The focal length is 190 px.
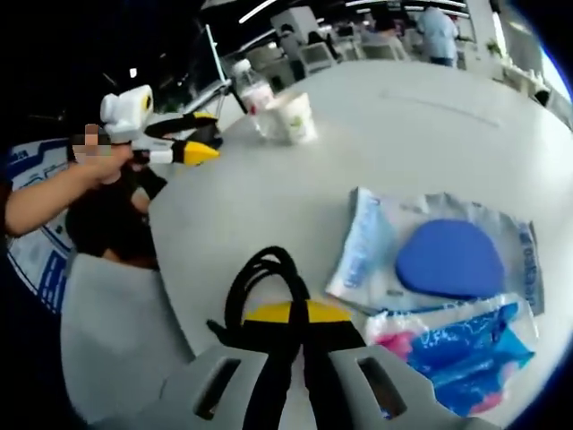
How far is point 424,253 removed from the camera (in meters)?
0.128

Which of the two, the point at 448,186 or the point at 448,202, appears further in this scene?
the point at 448,186

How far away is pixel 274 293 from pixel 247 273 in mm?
33

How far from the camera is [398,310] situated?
11.4 cm

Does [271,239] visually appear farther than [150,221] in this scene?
No

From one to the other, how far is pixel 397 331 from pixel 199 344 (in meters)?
0.196

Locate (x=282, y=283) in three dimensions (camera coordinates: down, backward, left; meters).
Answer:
(0.063, -0.173, 0.012)

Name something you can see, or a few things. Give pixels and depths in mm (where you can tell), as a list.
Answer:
- black cable (260, 295)
- plastic packets (448, 270): 111 mm

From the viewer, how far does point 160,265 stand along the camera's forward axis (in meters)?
0.264

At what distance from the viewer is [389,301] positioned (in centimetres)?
12.4

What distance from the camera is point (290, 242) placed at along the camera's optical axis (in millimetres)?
199

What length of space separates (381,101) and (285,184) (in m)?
0.296

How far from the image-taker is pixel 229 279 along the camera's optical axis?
0.197m

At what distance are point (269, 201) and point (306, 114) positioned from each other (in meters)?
0.158

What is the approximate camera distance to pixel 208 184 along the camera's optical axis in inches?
14.13

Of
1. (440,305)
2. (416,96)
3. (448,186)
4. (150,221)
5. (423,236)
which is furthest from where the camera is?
(150,221)

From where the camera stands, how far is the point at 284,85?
3.350 meters

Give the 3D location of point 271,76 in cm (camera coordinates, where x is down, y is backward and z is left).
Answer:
(-308.3, -329.5, 51.6)
